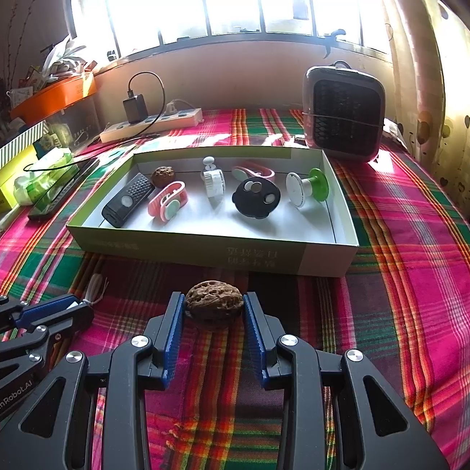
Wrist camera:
If this were one lens of a stereo pair, which would show the smaller disparity between left and right images: the brown walnut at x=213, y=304 or the power strip? -> The power strip
If a divider were set up midway between the black remote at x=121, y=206 and the brown walnut, which compartment would the brown walnut end up in, from the camera's view: left or right? -> Right
One statement says the black remote is right of the image centre; another says it is left. Which should be rejected, the first or the second? -> The first
If the items were listed from top to bottom as they appear in the image, would the black remote come after the power strip? -> Yes
